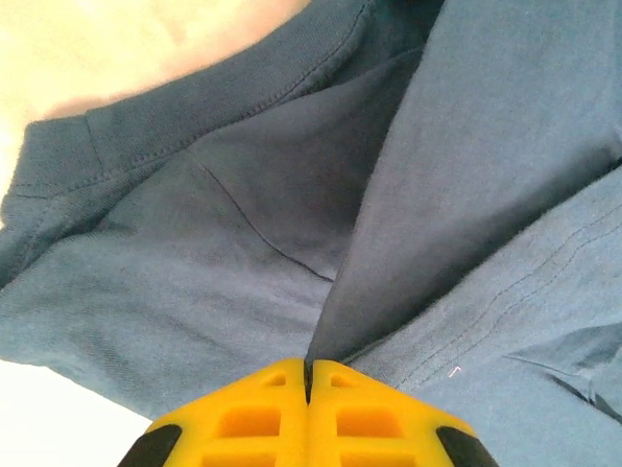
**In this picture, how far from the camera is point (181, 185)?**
12.9 centimeters

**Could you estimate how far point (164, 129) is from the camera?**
12.4 centimeters

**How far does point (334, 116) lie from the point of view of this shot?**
14.1 centimeters

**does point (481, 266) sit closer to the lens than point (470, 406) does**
yep

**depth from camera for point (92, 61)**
11.5 centimeters

